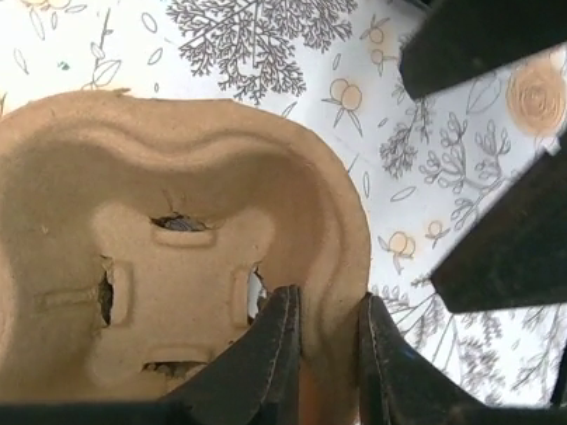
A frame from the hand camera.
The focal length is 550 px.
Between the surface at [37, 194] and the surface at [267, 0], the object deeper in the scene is the surface at [267, 0].
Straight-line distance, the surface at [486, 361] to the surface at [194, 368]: 15.0 cm.
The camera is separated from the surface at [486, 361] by 25.6 cm.
